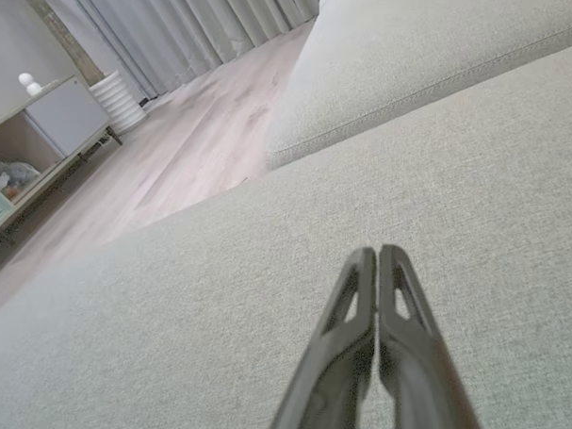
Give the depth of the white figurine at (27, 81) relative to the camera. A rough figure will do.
300 centimetres
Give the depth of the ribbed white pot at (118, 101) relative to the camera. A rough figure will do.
343 centimetres
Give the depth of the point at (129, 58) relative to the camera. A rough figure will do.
406 centimetres
